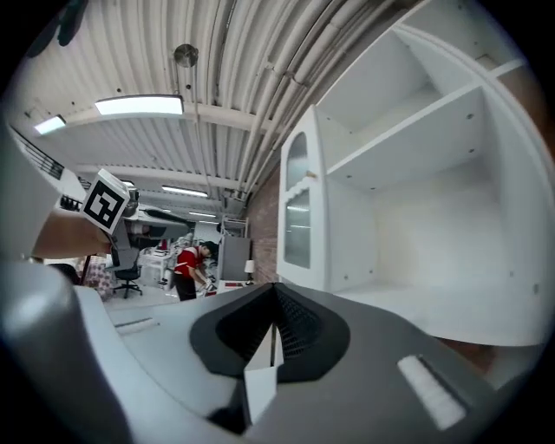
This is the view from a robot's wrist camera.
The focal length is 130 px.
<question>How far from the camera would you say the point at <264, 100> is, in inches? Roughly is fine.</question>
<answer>34in.</answer>
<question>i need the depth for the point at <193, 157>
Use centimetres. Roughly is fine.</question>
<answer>219cm.</answer>
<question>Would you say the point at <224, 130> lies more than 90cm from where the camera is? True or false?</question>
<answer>True.</answer>
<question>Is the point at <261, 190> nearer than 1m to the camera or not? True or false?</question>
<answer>False.</answer>
